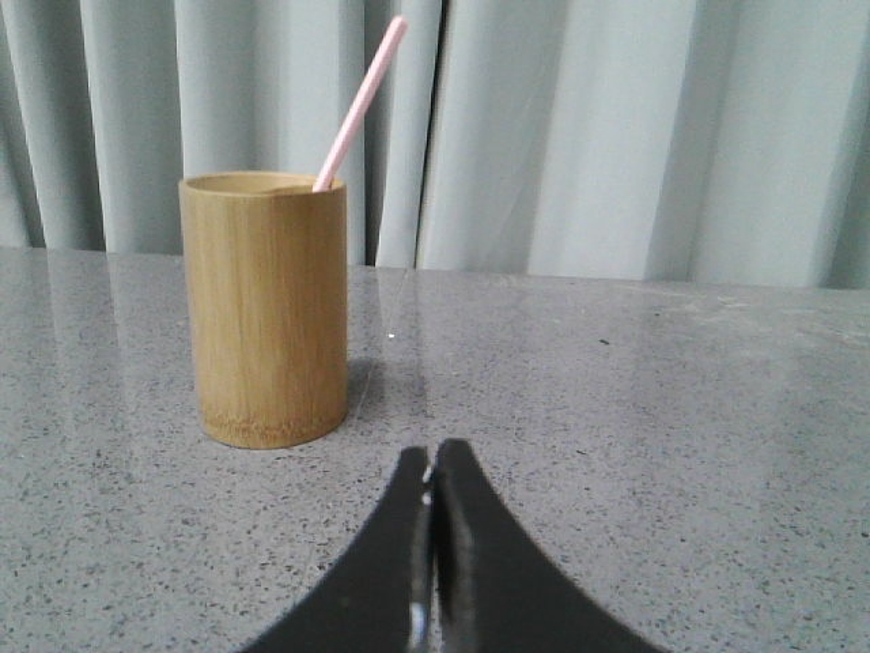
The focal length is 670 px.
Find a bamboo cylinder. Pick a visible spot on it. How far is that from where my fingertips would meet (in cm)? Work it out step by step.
Where the fingertips would meet: at (447, 494), depth: about 11.7 cm
Bamboo cylinder: at (264, 238), depth: about 30.6 cm
Ahead = object depth - fingertip depth = 30.6 - 11.7 = 18.9 cm
Right of the fingertips: about -7.9 cm
Down from the fingertips: about -6.5 cm
Total distance = sqrt(ahead^2 + right^2 + down^2) = sqrt(18.9^2 + (-7.9)^2 + (-6.5)^2) = 21.5 cm
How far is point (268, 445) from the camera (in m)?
0.340
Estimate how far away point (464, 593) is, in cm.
7.2
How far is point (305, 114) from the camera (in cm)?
67.2
